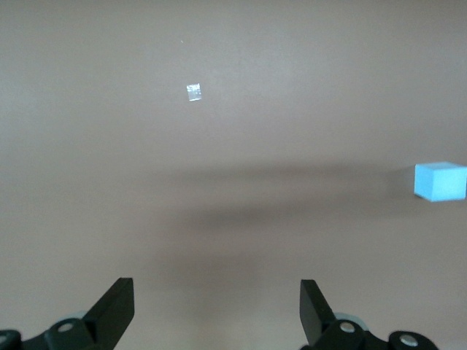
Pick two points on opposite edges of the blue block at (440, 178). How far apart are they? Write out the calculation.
Real size ≈ 7.4 cm
Edges: (440, 162), (440, 201)
Size in pixels = 201 − 162 = 39 px
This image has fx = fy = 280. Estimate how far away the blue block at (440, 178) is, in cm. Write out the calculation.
Depth = focal length × real size ÷ size in pixels = 280 × 7.4 ÷ 39 = 53.1 cm
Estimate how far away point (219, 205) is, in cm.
58.9
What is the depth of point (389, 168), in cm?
55.8
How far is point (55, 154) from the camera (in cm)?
57.0
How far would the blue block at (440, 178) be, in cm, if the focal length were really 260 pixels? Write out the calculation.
Depth = focal length × real size ÷ size in pixels = 260 × 7.4 ÷ 39 = 49.3 cm
